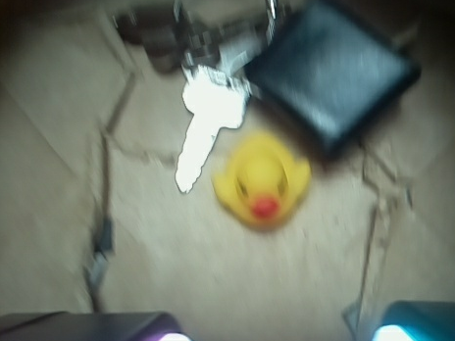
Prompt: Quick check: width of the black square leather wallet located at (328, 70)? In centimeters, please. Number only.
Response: 4.7

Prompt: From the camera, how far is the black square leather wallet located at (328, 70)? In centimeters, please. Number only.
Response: 11.3

